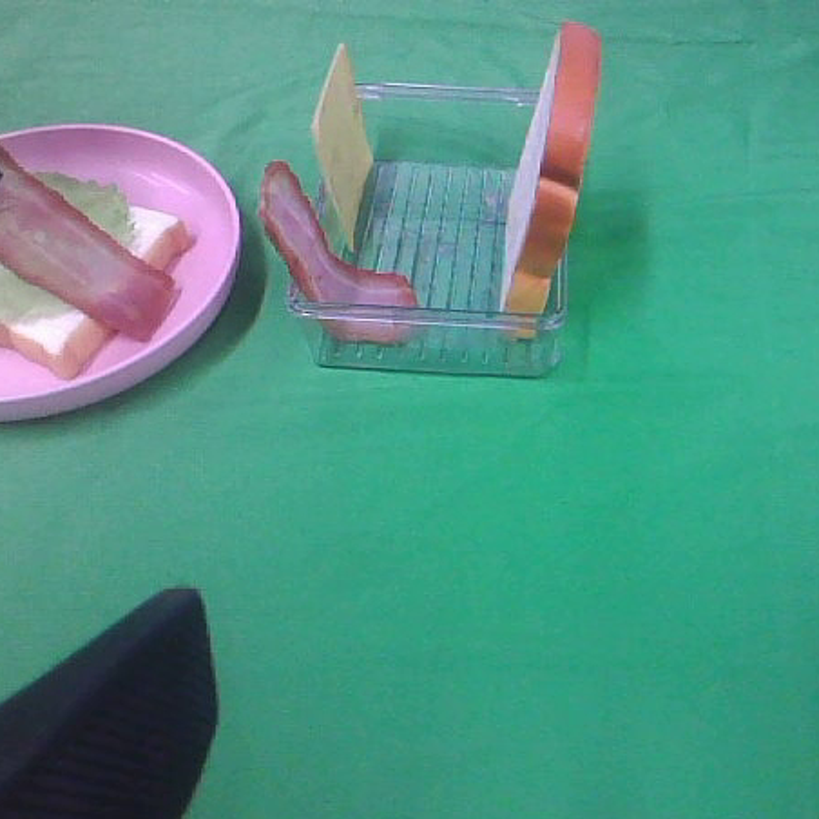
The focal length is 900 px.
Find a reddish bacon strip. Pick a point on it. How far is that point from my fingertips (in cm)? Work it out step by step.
Where the fingertips would meet: pixel (513, 638), depth ≈ 12.0 cm
Reddish bacon strip: pixel (26, 225), depth ≈ 42.7 cm
Forward = object depth − fingertip depth = 42.7 − 12.0 = 30.7 cm
Right of the fingertips ≈ -22.7 cm
Down from the fingertips ≈ -11.4 cm
Straight-line distance = √(forward² + right² + down²) = √(30.7² + (-22.7)² + (-11.4)²) = 39.8 cm
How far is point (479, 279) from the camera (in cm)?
50.5
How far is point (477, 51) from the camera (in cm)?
64.8
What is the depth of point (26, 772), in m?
0.076
